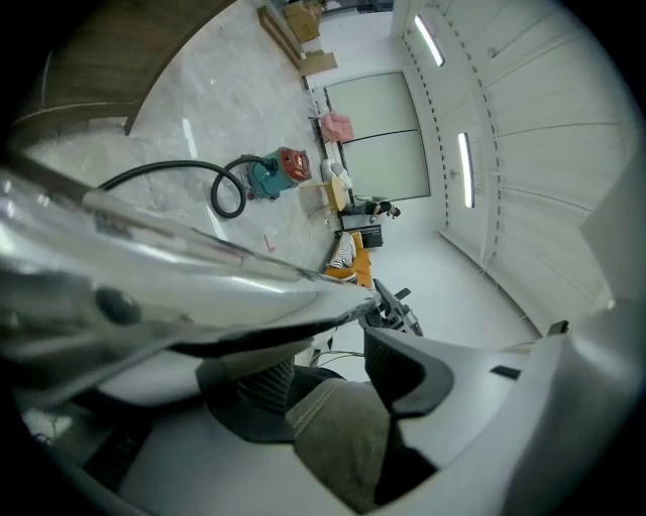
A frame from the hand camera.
What distance separates the spot at (322, 195) from the spot at (299, 122)? Report lengths in m.
The distance is about 1.44 metres.
What's the range from the camera to the spot at (255, 156)? Report lengths in m.
It's about 0.79 metres away.
How far is the spot at (266, 186) to the spot at (374, 270)? Report lengths in m.
roughly 2.53 metres
I'd like the distance from the camera to the spot at (374, 270). Report lengths in m.
About 2.98 metres.
